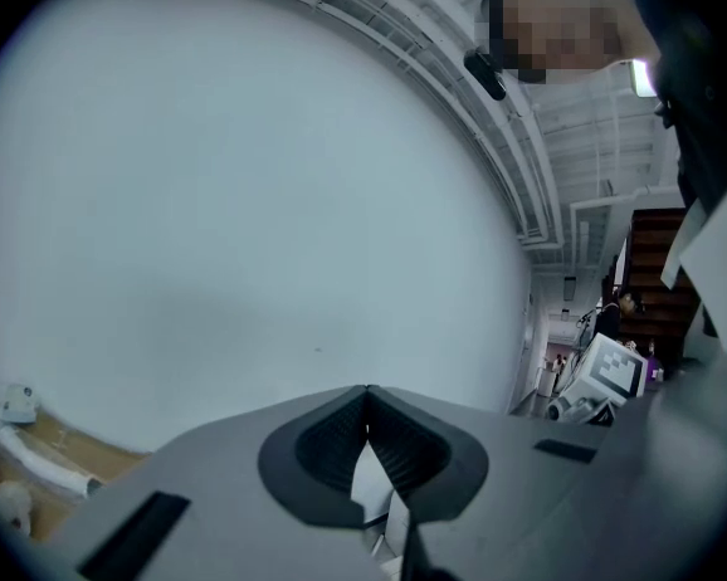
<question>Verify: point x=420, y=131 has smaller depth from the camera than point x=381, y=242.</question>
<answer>no</answer>
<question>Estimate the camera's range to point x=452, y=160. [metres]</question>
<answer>1.017m</answer>
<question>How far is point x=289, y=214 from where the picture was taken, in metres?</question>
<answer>0.483m</answer>
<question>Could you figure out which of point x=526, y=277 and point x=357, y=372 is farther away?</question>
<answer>point x=526, y=277</answer>
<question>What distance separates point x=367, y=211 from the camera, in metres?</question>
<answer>0.632m</answer>
